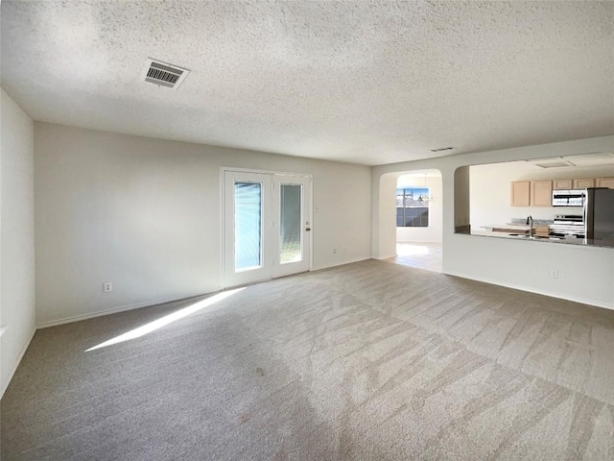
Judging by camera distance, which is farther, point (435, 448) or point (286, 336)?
point (286, 336)

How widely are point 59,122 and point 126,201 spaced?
3.54ft

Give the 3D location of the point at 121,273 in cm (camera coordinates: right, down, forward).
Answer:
(-252, 58, 360)

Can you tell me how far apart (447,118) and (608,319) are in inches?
128

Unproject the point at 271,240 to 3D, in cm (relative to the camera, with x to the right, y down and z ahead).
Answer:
(-69, 19, 512)

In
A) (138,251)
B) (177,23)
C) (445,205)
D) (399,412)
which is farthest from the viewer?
(445,205)

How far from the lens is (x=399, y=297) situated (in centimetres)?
413

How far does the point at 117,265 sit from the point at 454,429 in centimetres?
403

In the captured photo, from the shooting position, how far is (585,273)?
3918 millimetres

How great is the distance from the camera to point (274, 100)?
8.00 feet

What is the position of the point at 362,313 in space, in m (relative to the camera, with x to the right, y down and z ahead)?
(0.73, 1.10, 3.51)

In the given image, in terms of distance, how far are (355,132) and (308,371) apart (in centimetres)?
285

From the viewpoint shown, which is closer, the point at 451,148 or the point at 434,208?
the point at 451,148

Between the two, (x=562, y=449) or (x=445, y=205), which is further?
(x=445, y=205)

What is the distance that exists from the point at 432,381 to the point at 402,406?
0.42 meters

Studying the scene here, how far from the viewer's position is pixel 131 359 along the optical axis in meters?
2.50

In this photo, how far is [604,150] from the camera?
3.68 m

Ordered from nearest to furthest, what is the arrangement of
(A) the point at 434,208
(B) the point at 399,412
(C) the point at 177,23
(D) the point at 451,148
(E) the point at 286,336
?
(C) the point at 177,23 → (B) the point at 399,412 → (E) the point at 286,336 → (D) the point at 451,148 → (A) the point at 434,208

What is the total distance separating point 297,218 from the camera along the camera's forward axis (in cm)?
558

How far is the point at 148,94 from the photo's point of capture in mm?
2324

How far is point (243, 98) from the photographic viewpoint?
7.86ft

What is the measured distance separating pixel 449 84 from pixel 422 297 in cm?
306

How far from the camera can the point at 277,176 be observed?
16.8 ft
